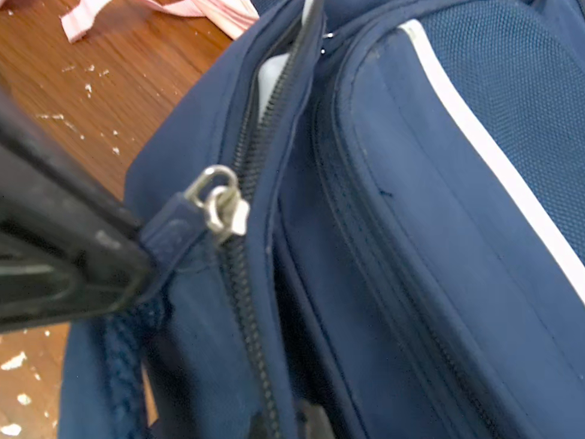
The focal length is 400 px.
Q1. Less than 9 cm between the lens and the point at (35, 408)?
A. Yes
B. No
A1. B

Q2. How much extra distance from the camera does the point at (47, 60) have compared with the point at (518, 242)?
A. 14 cm
B. 20 cm
A2. A

Q3. Give me the depth of the point at (503, 242).
A. 21 cm
B. 15 cm
A3. B

Q4. Is it the point at (470, 14) or the point at (514, 279) that's farther from the camera?
A. the point at (470, 14)
B. the point at (514, 279)
A4. A

Q5. what is distance of the point at (439, 162) to the camera
A. 15 cm
B. 31 cm
C. 7 cm
A5. A

Q6. Tell me how far it is between the point at (47, 60) and the point at (35, 408).
A. 68 cm
B. 23 cm
C. 47 cm
D. 33 cm
A6. B

